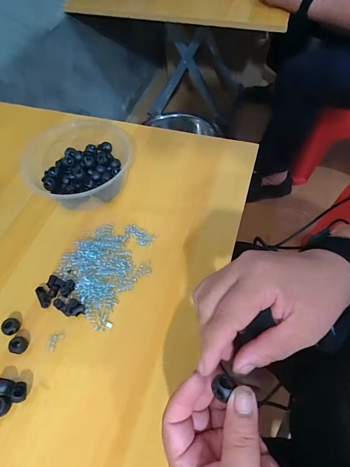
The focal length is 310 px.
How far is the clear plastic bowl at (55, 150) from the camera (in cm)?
43.5
